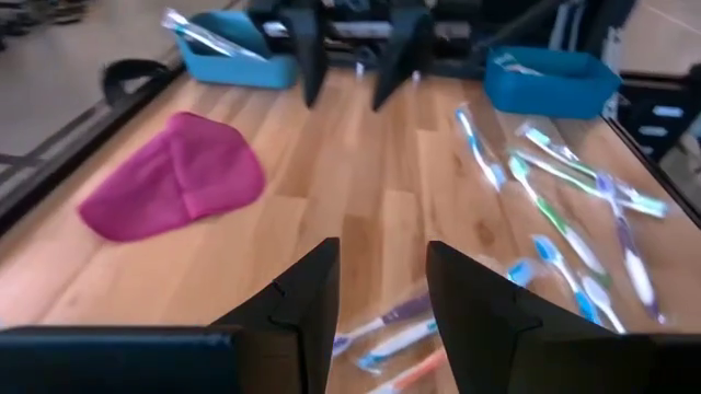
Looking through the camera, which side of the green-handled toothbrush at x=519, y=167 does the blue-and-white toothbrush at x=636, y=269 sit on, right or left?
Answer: right
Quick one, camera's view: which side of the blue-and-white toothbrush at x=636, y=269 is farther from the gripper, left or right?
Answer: right
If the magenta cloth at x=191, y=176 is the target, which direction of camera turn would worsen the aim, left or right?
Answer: right
